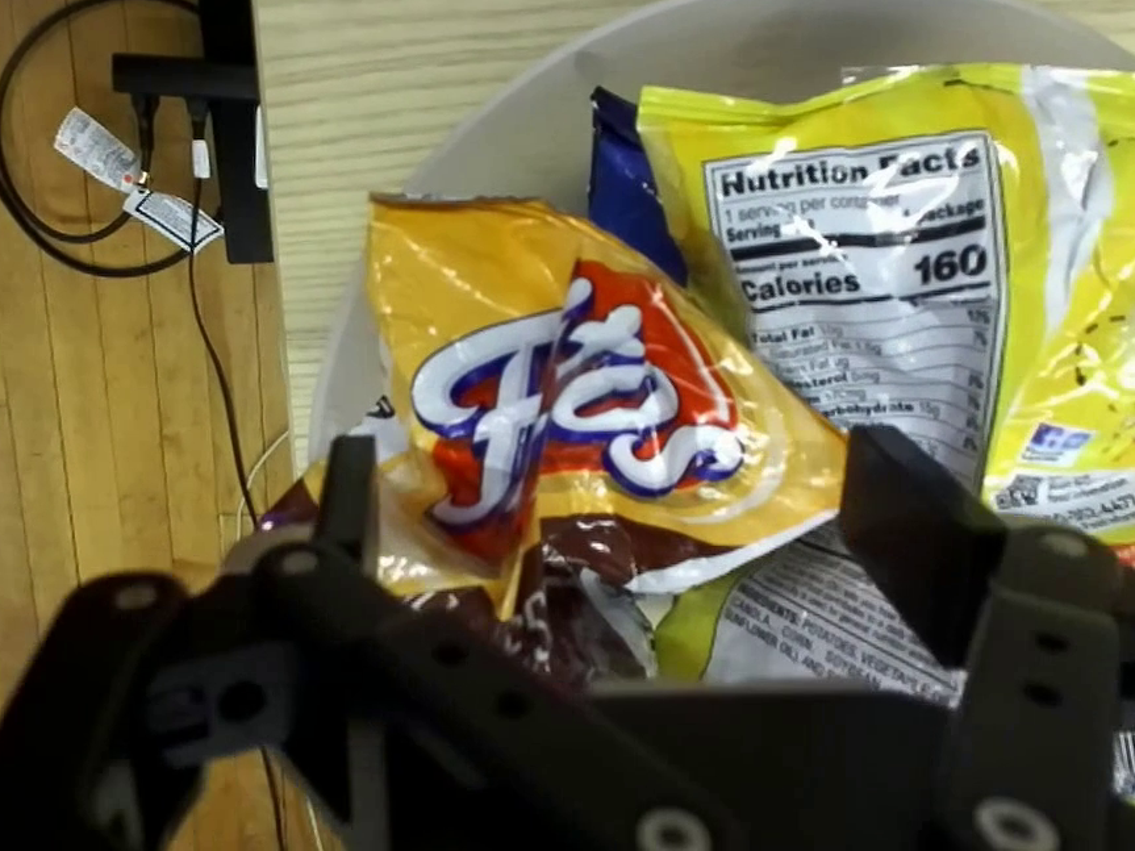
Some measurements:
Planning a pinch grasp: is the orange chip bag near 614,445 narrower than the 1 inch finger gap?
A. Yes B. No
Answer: B
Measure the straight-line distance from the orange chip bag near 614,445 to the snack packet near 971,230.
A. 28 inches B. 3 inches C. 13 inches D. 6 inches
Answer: B
